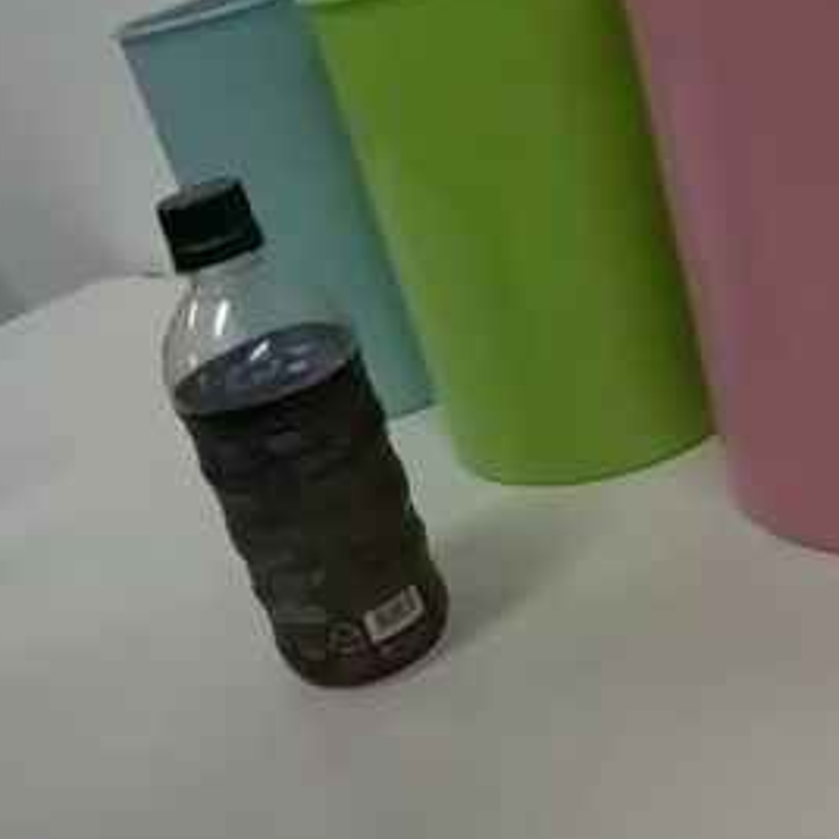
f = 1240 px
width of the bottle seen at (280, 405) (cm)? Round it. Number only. 6
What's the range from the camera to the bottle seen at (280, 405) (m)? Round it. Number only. 0.40
